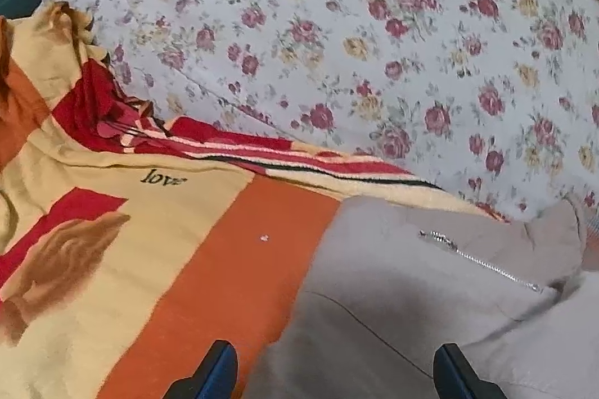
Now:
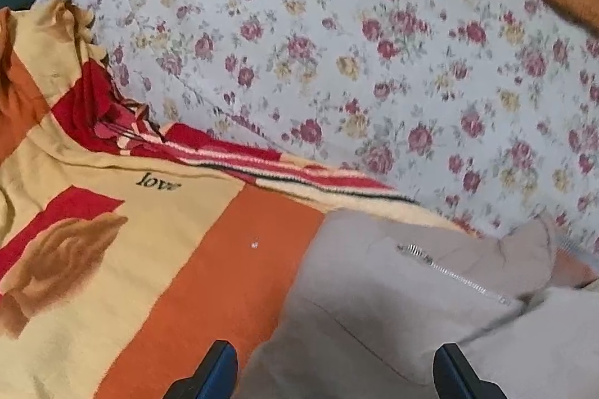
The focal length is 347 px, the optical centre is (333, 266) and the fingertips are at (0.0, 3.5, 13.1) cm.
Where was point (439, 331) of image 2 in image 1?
[468, 324]
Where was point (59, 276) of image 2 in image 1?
[59, 280]
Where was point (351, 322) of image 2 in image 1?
[369, 318]
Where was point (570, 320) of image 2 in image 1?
out of view
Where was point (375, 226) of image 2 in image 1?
[394, 213]
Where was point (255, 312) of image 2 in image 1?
[263, 310]
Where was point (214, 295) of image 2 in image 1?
[220, 294]
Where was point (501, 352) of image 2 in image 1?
[536, 345]
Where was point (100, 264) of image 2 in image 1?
[100, 265]
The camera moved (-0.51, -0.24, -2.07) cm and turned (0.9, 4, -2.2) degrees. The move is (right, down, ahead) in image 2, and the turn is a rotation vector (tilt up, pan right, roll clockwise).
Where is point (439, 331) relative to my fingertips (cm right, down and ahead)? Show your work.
In image 1: (468, 324)
Lens distortion: small
Corrected for the turn = (468, 324) rotated by (-0.9, -4, 2.2) degrees = (439, 333)
Parallax in y = 333 - 331 = 2 px, too small to triangulate
Depth by eye ≈ 22.6 cm
Right of the camera ≈ 7.2 cm
Down from the camera ≈ 4.4 cm
Offset = (right, down, depth) - fingertips = (7.2, 4.4, 22.6) - (0.0, 3.5, 13.1) = (7.2, 0.9, 9.5) cm
If I closed now, would that point be between the fingertips? no
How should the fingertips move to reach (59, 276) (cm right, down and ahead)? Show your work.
In image 1: (59, 280)
Lens distortion: large, but it mostly cancels out here
Corrected for the turn = (59, 280) rotated by (-0.9, -4, 2.2) degrees = (17, 275)
Parallax in x = 17 - 59 = -42 px
Pixels from centre = 17 - 333 = -316 px
Depth = (focal length × move right - pixels from centre × move ahead) / parallax = (347 × (-0.51) - (-316) × (-2.07)) / (-42) = (-176.97 - 654.12) / (-42) = -831.09 / (-42) = 19.8 cm
Right of the camera ≈ -20.4 cm
Down from the camera ≈ 0.7 cm
Offset = (right, down, depth) - fingertips = (-20.4, 0.7, 19.8) - (0.0, 3.5, 13.1) = (-20.4, -2.8, 6.7) cm
If I closed now, would that point be between the fingertips? no
